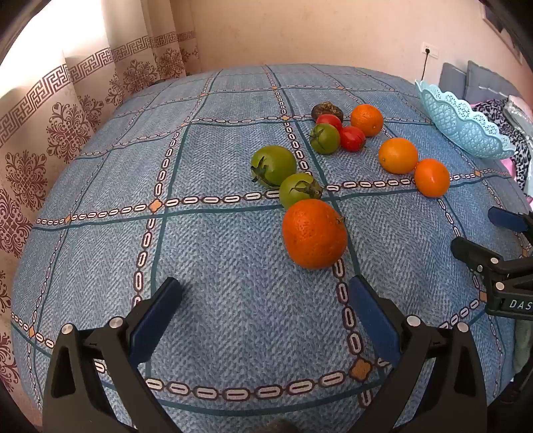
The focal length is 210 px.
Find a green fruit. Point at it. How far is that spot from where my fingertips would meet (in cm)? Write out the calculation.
Where the fingertips would meet: at (264, 273), depth ≈ 13.1 cm
Green fruit: at (272, 163), depth ≈ 13.7 cm
Ahead = object depth - fingertip depth = 13.7 - 13.1 = 0.6 cm
Right of the fingertips ≈ 0.6 cm
Down from the fingertips ≈ -7.4 cm
Distance = √(ahead² + right² + down²) = √(0.6² + 0.6² + (-7.4)²) = 7.4 cm
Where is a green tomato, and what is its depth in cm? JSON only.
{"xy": [324, 137], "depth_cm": 16.5}
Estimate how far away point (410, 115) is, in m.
0.244
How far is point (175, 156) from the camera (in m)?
0.183
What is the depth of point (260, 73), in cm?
37.4
